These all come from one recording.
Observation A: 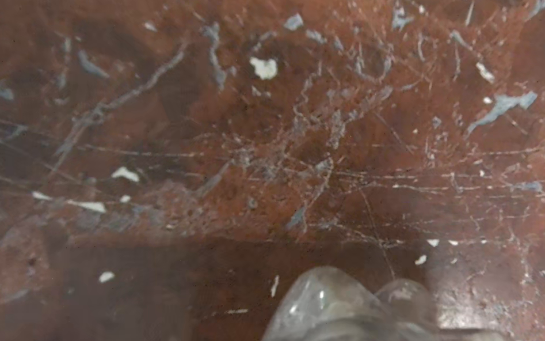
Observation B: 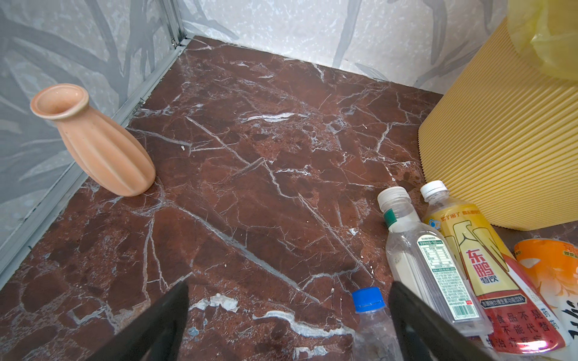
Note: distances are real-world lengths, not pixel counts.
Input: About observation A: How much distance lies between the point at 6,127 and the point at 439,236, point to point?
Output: approx. 111 mm
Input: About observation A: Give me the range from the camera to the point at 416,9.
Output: approx. 99 mm
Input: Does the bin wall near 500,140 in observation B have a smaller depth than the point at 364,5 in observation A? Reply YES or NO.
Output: NO
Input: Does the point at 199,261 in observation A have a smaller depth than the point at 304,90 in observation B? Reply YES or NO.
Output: YES
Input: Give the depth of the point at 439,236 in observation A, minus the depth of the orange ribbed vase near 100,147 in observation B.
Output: -92 mm
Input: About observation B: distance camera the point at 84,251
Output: approx. 231 mm
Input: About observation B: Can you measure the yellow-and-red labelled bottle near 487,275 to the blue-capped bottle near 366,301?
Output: approx. 138 mm
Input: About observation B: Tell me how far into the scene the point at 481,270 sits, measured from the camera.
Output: approx. 222 mm
